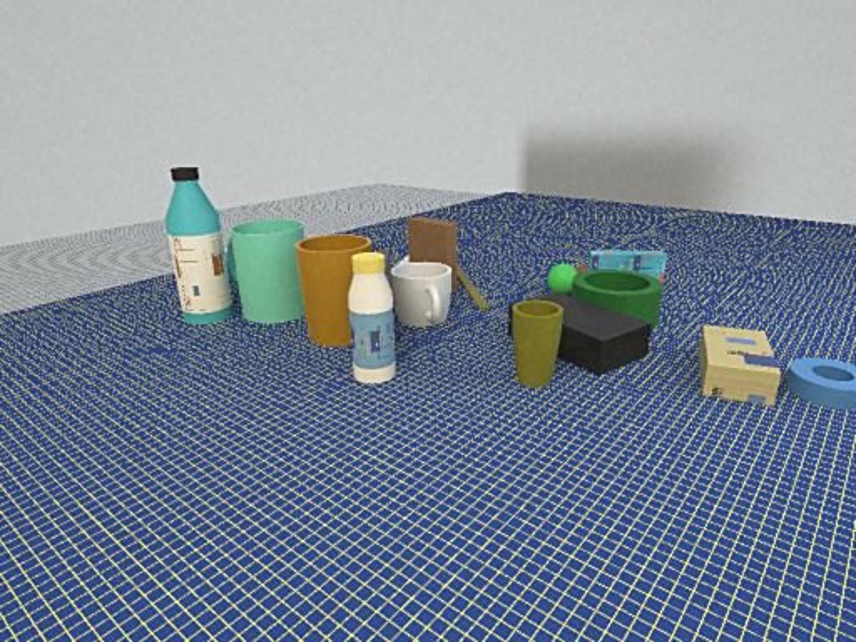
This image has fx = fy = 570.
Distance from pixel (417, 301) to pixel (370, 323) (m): 0.149
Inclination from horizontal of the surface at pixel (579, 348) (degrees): 90
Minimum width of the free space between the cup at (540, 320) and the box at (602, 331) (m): 0.034
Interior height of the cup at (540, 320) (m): 0.067
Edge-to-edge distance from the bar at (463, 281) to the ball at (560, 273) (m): 0.093
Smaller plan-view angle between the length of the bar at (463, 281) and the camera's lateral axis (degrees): 82
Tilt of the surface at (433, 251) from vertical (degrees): 0
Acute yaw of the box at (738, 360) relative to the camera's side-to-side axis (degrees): 68
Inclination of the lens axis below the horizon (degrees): 21
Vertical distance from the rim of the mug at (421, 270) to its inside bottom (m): 0.060
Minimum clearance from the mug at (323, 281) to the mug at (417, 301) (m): 0.030
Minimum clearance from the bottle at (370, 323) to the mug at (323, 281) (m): 0.053
